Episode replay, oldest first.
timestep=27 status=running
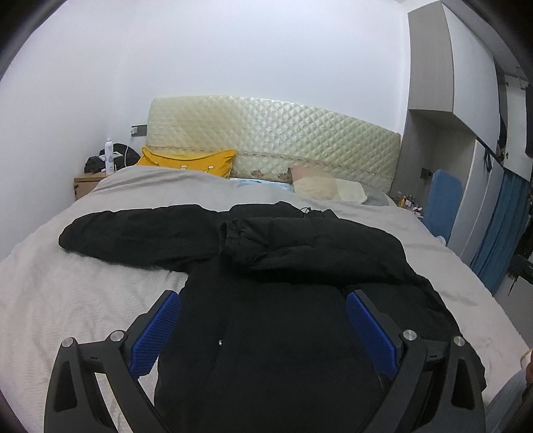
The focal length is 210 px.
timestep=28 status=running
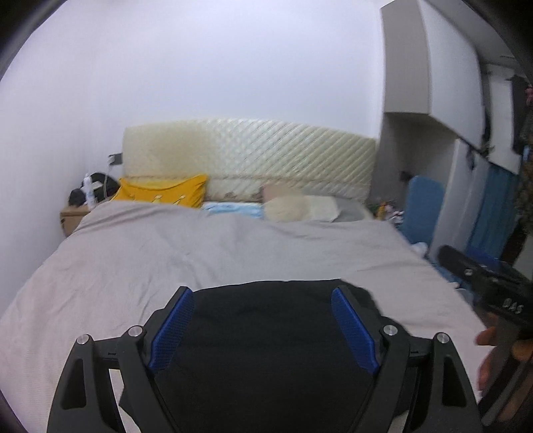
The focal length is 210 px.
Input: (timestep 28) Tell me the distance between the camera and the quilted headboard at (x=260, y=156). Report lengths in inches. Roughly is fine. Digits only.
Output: 47
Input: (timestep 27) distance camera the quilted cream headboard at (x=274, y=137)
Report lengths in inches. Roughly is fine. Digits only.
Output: 46
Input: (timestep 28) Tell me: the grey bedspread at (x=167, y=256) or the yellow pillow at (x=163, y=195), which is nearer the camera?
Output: grey bedspread
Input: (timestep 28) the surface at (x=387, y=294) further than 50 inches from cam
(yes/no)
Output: no
